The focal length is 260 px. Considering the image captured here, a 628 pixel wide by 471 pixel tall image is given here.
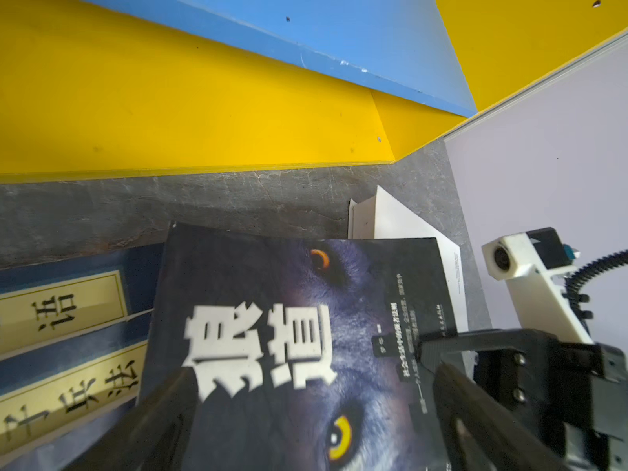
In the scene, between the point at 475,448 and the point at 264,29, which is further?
the point at 264,29

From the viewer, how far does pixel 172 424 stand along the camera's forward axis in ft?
0.27

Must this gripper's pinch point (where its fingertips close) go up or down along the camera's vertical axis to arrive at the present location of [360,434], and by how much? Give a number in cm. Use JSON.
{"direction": "down", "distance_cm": 6.5}

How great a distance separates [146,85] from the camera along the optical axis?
210 millimetres

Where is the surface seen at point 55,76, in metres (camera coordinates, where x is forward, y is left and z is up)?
(0.172, 0.172, 0.099)

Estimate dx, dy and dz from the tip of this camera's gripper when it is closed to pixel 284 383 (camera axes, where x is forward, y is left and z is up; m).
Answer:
(0.066, 0.015, -0.034)

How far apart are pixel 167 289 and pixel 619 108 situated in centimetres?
82.5

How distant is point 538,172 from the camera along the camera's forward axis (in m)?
0.61

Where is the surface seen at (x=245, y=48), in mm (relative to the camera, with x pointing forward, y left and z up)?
(123, 32, 83)

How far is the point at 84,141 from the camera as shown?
0.570 feet

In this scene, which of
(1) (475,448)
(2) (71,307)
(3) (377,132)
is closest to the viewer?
(1) (475,448)

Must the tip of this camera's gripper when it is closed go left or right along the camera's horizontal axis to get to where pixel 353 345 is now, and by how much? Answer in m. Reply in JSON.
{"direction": "right", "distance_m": 0.029}

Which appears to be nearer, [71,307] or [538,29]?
[71,307]

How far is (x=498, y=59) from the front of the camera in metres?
0.34

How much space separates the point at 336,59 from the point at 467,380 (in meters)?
0.16

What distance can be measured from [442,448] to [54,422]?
222mm

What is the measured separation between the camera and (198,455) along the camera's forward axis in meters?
0.13

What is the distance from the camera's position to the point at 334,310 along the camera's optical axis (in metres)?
0.18

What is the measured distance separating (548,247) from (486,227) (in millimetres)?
528

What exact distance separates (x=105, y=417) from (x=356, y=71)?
0.23m

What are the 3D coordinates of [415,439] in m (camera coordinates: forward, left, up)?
(0.176, -0.066, -0.125)

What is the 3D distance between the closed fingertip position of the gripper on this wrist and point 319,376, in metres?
0.08

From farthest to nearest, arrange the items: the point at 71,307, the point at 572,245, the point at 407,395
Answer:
the point at 572,245 → the point at 407,395 → the point at 71,307

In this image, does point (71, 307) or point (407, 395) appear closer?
point (71, 307)

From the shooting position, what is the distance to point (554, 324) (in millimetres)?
197

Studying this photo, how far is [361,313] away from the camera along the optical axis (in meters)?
0.19
